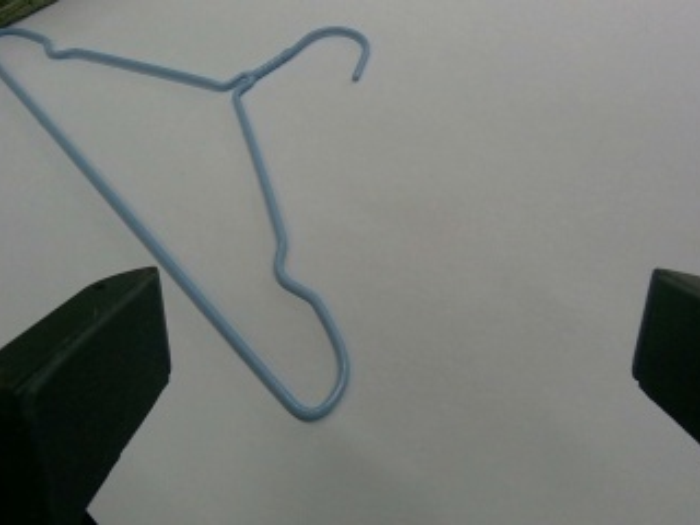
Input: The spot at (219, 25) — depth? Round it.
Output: 36 cm.
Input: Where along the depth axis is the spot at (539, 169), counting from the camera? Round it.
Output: 26 cm.
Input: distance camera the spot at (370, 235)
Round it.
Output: 24 cm.
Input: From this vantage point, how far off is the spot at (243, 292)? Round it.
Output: 23 cm.
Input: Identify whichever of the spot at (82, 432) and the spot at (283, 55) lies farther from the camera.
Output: The spot at (283, 55).
